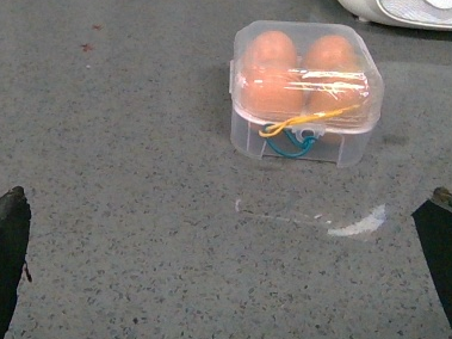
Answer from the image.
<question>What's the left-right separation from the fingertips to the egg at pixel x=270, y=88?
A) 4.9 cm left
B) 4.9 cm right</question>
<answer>B</answer>
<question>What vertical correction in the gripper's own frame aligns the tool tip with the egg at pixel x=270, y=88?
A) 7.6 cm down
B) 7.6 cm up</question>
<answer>A</answer>
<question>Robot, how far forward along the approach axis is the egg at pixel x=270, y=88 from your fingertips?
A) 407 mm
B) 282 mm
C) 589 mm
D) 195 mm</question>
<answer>D</answer>
